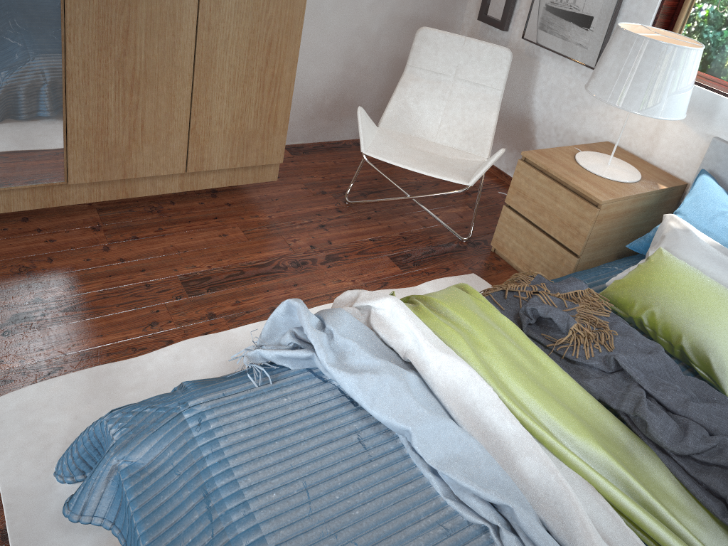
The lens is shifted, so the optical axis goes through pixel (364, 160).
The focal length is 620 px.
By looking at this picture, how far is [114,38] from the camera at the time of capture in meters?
2.13

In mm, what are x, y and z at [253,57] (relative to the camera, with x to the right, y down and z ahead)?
(-436, -408, 2449)

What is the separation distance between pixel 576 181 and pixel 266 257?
4.18 ft

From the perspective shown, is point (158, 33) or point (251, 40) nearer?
point (158, 33)

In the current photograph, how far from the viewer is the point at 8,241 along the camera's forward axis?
2285mm

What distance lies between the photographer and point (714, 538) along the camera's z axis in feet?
4.21

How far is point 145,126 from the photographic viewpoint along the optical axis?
234 centimetres

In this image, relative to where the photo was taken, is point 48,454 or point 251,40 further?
point 251,40

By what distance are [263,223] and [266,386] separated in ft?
4.10

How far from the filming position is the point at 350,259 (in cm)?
259

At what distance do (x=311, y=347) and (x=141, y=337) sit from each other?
69cm

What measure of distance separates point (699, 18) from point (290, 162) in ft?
6.74

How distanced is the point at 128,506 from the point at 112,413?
23 centimetres

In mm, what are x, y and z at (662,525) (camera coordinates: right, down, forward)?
(614, 750, 1273)

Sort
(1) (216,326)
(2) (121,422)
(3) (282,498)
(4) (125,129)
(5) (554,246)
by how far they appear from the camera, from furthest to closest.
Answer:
(5) (554,246)
(4) (125,129)
(1) (216,326)
(2) (121,422)
(3) (282,498)

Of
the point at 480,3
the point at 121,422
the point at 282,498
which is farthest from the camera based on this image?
the point at 480,3

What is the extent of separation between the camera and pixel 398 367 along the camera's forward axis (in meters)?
1.53

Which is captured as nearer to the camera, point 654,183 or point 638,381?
point 638,381

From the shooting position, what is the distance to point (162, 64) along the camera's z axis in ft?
7.43

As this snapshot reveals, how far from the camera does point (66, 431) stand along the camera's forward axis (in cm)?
162

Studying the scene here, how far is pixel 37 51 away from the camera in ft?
6.67

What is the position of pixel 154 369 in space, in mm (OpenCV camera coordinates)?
(-627, 625, 1857)

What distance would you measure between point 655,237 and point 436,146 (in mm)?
1146
